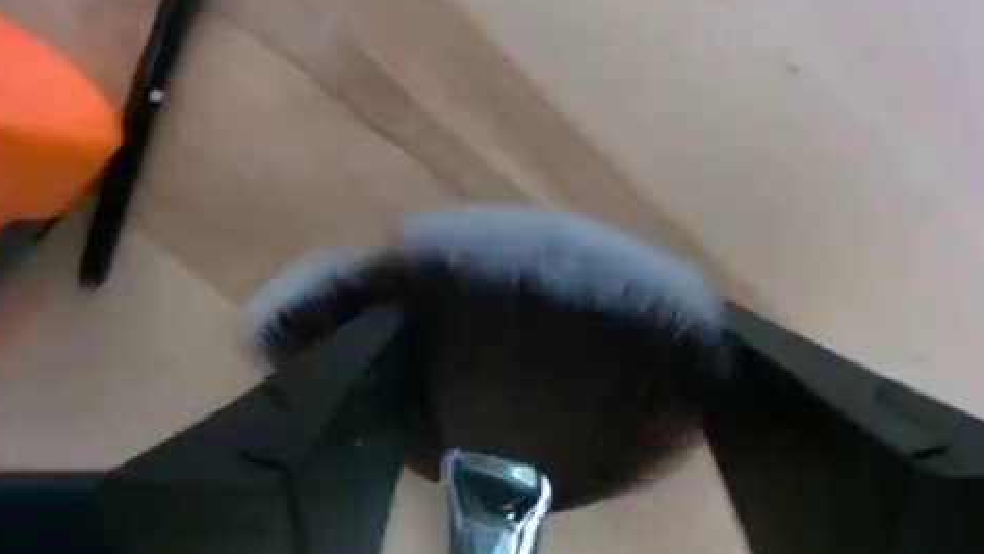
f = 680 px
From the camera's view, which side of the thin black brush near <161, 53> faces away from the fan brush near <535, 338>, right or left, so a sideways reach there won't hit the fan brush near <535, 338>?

left

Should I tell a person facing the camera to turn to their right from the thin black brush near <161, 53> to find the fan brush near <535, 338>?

no

